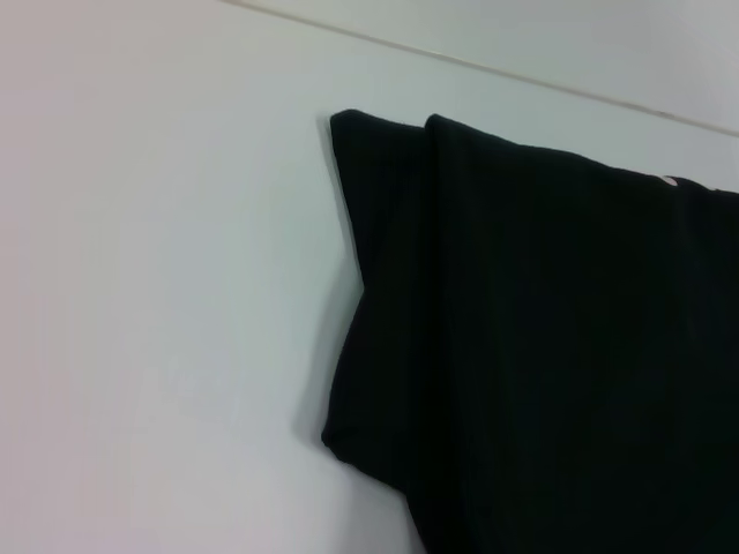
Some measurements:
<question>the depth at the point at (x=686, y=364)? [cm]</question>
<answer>approximately 30.3 centimeters</answer>
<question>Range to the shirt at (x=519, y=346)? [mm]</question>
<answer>approximately 268 millimeters</answer>
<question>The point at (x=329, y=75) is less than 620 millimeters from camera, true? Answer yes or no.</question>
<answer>yes</answer>
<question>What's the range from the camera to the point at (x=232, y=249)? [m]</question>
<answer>approximately 0.254 meters</answer>
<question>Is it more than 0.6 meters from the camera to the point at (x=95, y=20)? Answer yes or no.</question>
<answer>no</answer>
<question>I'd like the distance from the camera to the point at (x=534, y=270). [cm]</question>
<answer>approximately 29.6 centimeters</answer>
